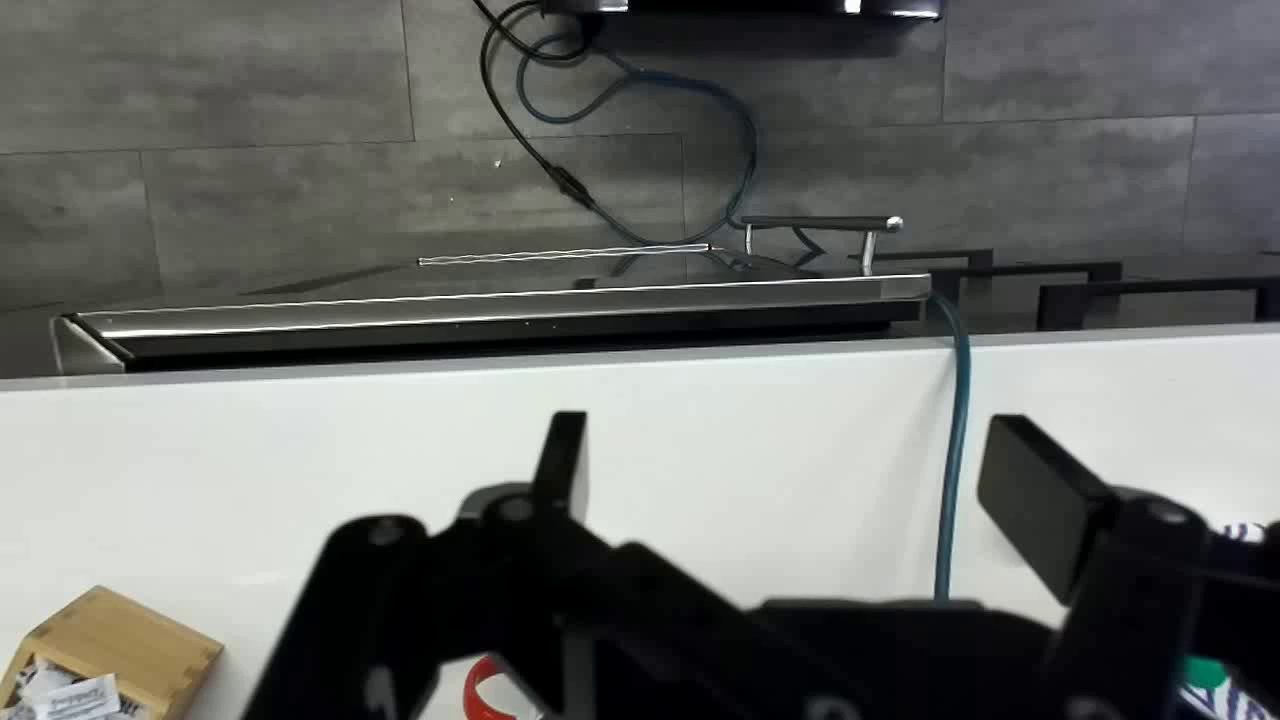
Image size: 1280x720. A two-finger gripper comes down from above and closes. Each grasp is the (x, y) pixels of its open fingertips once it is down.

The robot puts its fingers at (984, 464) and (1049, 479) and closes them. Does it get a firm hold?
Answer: No

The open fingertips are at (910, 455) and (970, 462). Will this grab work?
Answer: Yes

